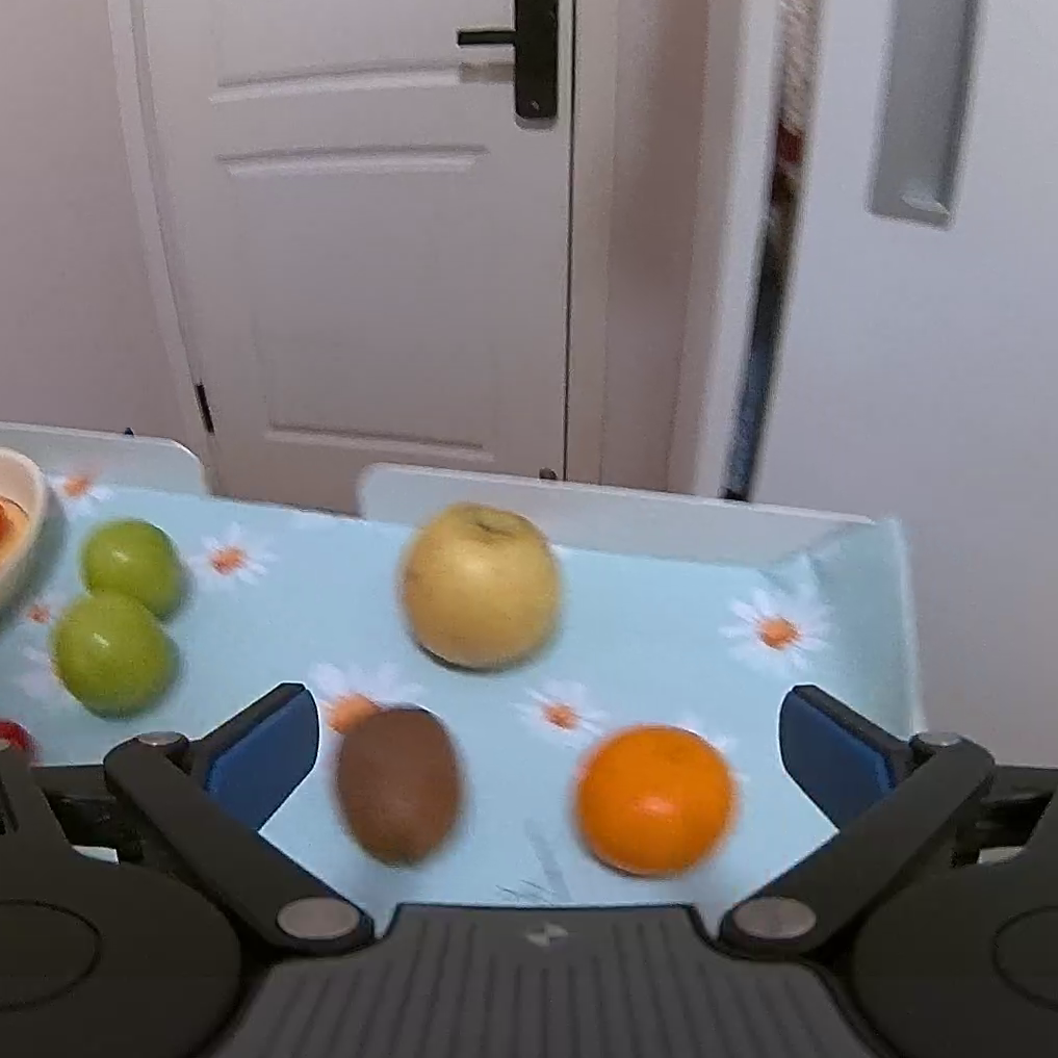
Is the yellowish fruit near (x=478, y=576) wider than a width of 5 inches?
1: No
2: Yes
1

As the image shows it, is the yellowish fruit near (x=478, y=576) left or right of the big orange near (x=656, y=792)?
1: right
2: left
2

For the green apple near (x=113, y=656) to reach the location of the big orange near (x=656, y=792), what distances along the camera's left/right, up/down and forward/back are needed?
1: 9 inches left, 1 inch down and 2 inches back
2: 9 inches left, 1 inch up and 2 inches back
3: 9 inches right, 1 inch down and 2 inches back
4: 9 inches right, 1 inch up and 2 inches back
3

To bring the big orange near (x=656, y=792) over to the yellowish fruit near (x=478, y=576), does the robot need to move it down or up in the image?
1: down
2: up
2

